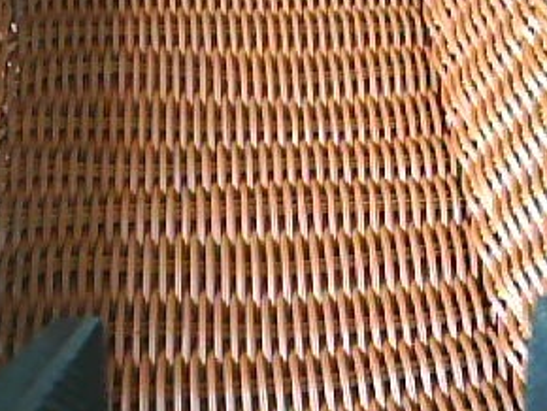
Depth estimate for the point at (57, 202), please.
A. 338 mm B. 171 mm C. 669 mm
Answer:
A
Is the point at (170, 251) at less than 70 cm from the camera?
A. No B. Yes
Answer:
B
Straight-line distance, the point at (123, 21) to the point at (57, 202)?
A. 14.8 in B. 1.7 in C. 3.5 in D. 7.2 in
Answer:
C
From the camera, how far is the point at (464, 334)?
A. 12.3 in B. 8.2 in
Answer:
A
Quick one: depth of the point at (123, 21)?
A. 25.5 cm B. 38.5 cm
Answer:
B
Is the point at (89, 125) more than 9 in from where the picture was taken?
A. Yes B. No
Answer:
A
